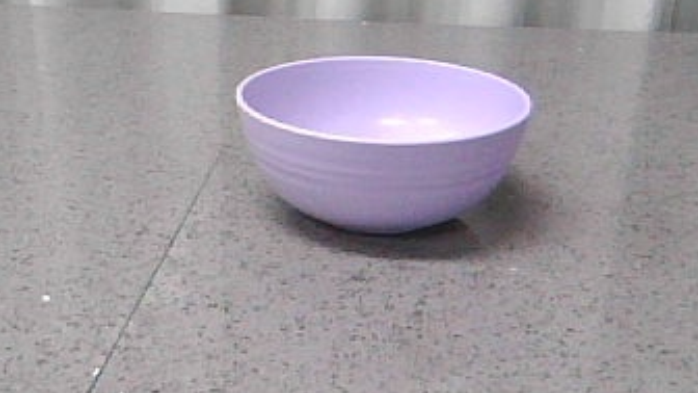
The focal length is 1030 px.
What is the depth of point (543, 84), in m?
0.707
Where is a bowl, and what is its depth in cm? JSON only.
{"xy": [381, 146], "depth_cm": 41.0}
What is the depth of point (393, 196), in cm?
42.7
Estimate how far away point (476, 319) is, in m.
0.397
